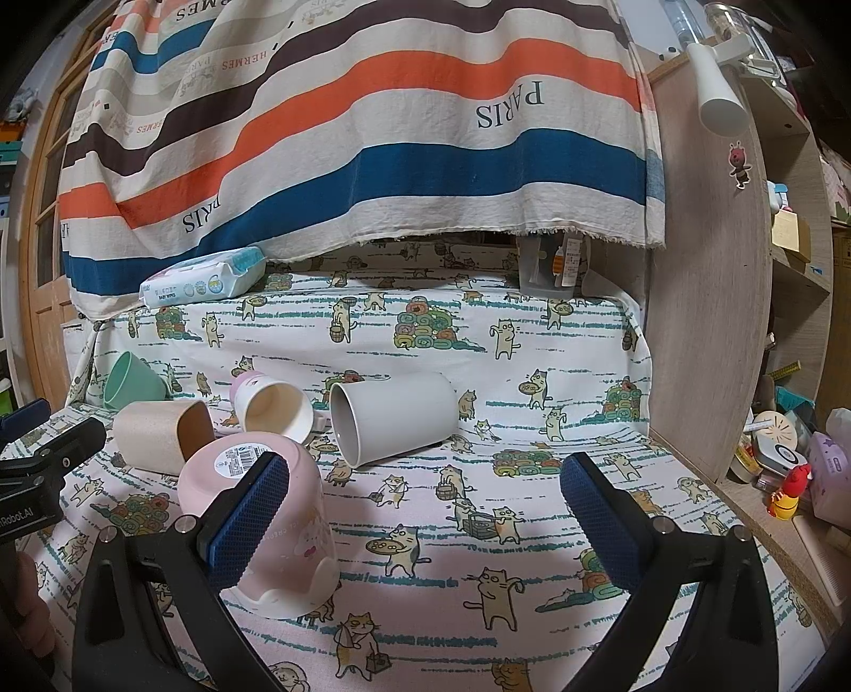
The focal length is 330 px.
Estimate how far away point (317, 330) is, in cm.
38.6
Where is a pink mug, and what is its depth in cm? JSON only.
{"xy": [291, 575], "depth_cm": 12.3}
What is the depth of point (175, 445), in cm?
22.4
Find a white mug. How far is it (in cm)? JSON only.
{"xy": [379, 419], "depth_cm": 27.4}
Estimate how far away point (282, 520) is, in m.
0.120
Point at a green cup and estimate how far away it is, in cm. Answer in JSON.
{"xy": [146, 387], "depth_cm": 36.0}
